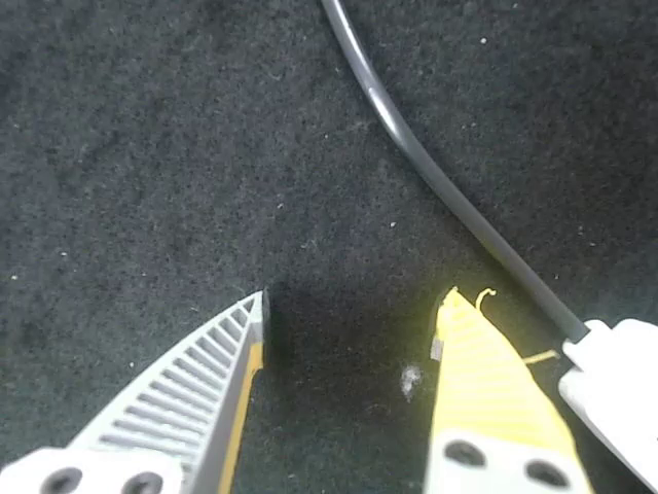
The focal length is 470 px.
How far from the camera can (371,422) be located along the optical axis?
12.5 cm

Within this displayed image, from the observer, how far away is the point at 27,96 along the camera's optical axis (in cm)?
12.3

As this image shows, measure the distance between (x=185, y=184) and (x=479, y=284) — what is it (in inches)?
3.17

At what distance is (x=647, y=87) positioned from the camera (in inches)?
4.55

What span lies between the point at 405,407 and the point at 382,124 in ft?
0.241

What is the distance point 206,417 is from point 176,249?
0.173ft

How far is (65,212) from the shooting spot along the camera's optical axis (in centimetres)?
12.5

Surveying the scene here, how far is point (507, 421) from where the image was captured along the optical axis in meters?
0.078

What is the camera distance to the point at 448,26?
117 mm

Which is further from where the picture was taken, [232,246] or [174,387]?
[232,246]

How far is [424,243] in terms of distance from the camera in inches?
4.75

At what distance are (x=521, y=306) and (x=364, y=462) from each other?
0.058 m

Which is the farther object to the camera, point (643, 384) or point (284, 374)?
point (284, 374)

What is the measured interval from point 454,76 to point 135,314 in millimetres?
103

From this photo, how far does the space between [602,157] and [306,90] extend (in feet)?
0.249

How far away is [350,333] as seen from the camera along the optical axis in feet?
0.404

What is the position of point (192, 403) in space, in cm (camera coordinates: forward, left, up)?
(8.7, 2.3, -3.0)

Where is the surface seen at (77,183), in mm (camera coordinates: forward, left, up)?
(124, 63, 15)

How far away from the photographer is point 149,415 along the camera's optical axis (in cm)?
8.4

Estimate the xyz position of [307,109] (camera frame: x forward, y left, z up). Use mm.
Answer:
(120, 2, 33)
